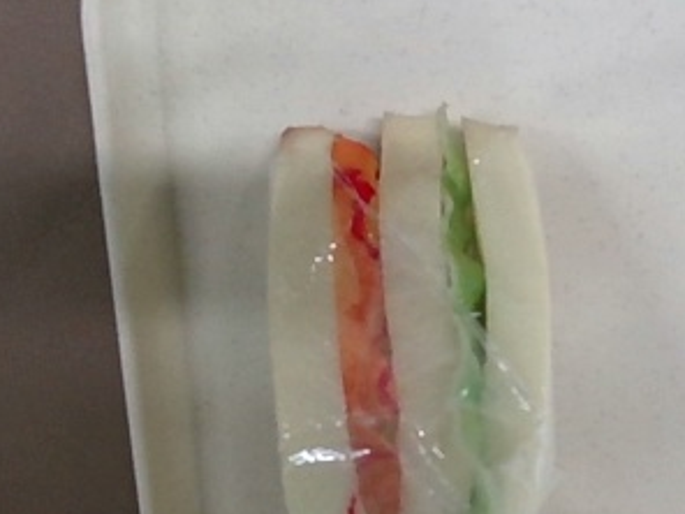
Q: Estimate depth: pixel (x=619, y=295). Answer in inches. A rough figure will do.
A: ~8 inches.
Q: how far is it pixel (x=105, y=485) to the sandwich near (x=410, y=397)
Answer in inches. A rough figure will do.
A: ~4 inches.
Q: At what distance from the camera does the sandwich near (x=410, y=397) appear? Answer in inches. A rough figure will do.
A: ~6 inches.
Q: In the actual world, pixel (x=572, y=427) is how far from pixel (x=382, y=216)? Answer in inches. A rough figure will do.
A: ~3 inches.
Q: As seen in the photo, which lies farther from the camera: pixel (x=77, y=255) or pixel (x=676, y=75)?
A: Pixel (x=77, y=255).
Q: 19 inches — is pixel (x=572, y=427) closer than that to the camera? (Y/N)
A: Y.
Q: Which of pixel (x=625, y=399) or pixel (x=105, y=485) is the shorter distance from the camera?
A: Pixel (x=625, y=399).
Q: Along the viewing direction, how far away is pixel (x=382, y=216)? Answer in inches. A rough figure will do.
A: ~7 inches.
